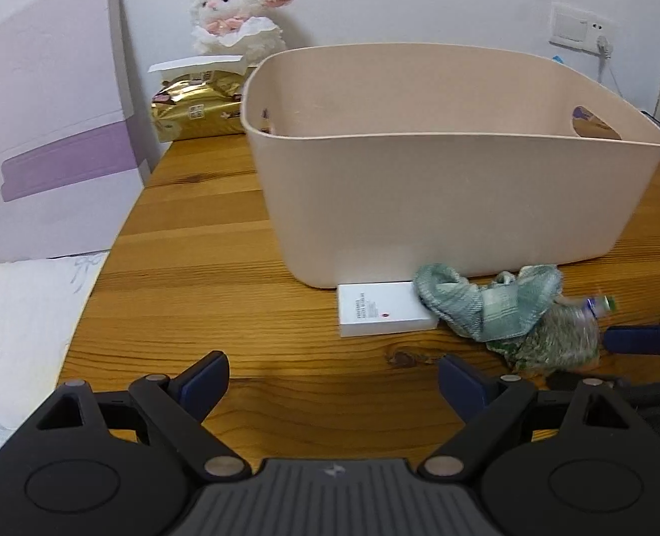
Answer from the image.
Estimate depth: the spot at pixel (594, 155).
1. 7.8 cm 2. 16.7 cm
2
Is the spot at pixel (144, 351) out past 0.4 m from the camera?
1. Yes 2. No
2
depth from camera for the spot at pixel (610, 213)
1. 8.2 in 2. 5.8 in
1
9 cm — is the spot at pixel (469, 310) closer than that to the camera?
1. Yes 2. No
2
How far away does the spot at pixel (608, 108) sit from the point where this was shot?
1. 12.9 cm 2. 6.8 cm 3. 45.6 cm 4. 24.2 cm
4
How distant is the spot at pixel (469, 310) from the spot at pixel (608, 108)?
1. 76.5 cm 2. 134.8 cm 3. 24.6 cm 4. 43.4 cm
3
